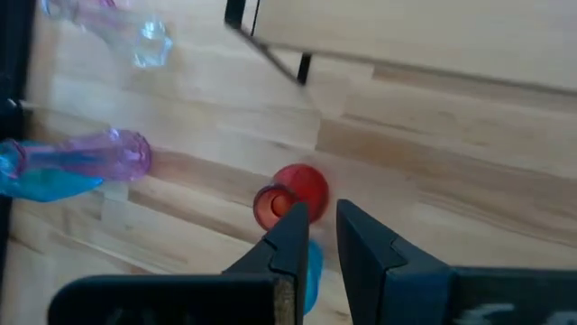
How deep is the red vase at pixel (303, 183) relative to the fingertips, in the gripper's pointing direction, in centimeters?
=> Along the tool axis, the red vase at pixel (303, 183) sits beyond the tool tip by 17.5 cm.
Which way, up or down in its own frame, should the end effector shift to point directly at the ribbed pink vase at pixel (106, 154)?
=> For pointing at the ribbed pink vase at pixel (106, 154), the required vertical shift in the gripper's frame is down.
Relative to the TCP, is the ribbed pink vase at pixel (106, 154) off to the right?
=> No.
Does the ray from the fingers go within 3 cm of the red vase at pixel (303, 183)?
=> No.
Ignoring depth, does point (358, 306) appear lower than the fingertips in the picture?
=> Yes.
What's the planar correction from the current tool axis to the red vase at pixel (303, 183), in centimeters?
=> In the gripper's frame, pointing the fingers straight at the red vase at pixel (303, 183) calls for a shift of 0.3 cm left and 6.8 cm down.
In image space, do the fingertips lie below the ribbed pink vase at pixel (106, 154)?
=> Yes.
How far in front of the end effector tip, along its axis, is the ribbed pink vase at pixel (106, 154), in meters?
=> For the fingertips to be even with the ribbed pink vase at pixel (106, 154), the arm must advance 0.240 m.
